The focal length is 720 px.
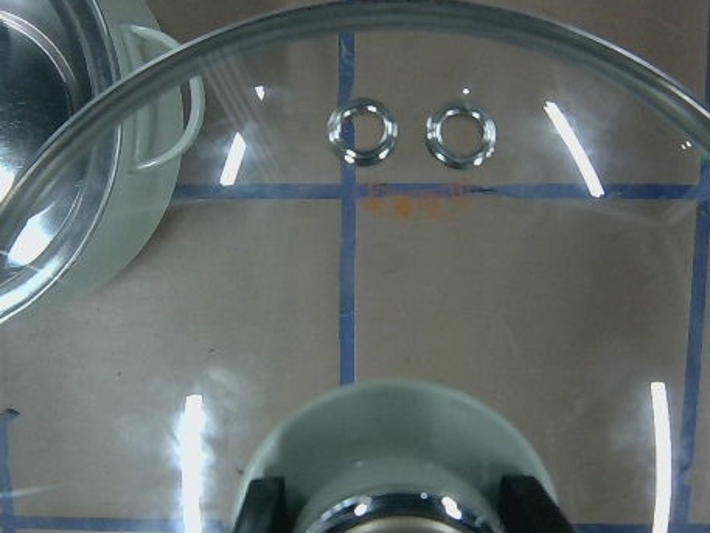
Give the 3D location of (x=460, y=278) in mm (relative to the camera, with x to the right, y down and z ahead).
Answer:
(71, 8, 483)

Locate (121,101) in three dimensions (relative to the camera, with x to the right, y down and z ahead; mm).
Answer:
(-60, -42, 183)

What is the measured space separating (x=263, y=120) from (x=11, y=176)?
15.8 centimetres

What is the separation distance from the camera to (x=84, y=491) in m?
0.509

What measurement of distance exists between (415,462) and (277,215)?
1.150ft

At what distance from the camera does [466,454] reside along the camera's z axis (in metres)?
0.147

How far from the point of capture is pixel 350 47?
17.66 inches

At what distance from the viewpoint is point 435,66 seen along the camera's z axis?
1.433 feet

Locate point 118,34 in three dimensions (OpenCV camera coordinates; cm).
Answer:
(-11.6, -11.4, 34.8)

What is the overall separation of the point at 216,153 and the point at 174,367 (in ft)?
0.493

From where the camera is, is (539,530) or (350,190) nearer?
(539,530)

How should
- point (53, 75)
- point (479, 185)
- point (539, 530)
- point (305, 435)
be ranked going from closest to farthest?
1. point (539, 530)
2. point (305, 435)
3. point (53, 75)
4. point (479, 185)

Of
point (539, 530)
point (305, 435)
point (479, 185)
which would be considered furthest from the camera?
point (479, 185)

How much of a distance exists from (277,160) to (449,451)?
348mm

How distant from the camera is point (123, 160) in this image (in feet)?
1.139

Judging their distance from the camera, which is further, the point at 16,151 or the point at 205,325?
the point at 205,325

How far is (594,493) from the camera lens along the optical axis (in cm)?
50.4

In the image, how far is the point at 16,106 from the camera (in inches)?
16.94

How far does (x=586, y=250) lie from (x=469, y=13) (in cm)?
32.7

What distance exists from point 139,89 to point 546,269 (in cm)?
35.3

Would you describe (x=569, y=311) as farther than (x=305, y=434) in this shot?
Yes

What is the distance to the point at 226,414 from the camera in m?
0.498

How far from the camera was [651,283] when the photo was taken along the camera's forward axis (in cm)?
48.0
